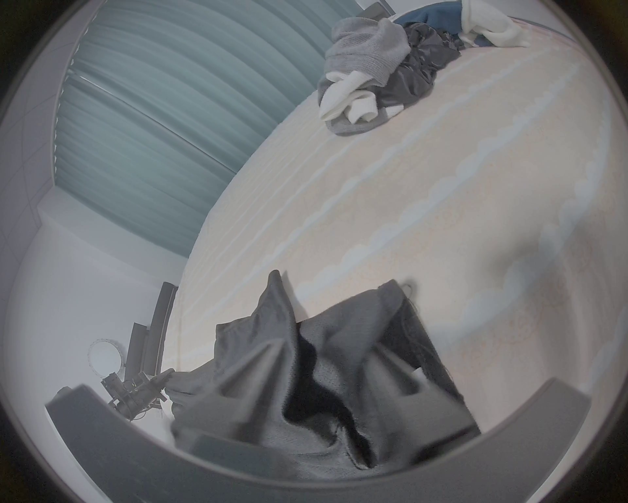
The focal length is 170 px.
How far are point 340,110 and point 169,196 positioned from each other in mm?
2047

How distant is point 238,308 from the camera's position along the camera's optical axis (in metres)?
0.23

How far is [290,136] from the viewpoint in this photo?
0.48 m

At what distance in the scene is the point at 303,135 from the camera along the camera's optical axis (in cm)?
38.3

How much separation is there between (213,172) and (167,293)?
1.65 meters

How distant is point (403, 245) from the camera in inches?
4.32

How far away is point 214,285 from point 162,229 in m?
2.24

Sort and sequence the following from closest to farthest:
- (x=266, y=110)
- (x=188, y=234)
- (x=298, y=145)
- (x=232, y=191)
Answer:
(x=298, y=145) → (x=232, y=191) → (x=266, y=110) → (x=188, y=234)

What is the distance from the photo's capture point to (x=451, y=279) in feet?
0.26

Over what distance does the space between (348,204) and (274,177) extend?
0.27 meters

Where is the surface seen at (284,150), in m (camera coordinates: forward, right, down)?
(0.436, -0.083, -0.288)

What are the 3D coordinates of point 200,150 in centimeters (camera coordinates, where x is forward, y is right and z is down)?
(116.2, -97.7, -87.8)

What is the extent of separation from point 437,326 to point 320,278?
98mm

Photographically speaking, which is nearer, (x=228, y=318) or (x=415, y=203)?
(x=415, y=203)

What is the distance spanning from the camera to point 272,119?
1.09 meters

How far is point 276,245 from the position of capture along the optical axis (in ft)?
0.74

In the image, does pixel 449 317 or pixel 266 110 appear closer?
pixel 449 317

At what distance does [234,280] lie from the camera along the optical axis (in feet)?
0.92

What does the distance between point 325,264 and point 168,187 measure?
2.03m

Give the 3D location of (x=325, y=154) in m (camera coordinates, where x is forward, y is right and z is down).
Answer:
(0.245, 0.019, -0.153)

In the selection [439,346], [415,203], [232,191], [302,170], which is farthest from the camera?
[232,191]

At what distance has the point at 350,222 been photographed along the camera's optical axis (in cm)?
15.3

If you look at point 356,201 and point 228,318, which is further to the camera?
point 228,318
